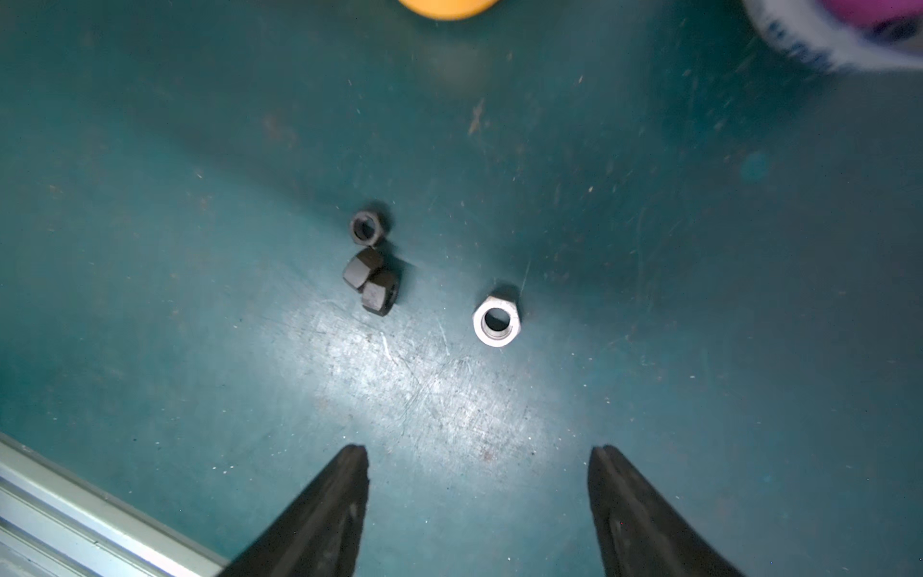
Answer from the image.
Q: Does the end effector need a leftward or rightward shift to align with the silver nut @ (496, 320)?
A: Right
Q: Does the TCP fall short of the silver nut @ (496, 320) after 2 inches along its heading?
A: Yep
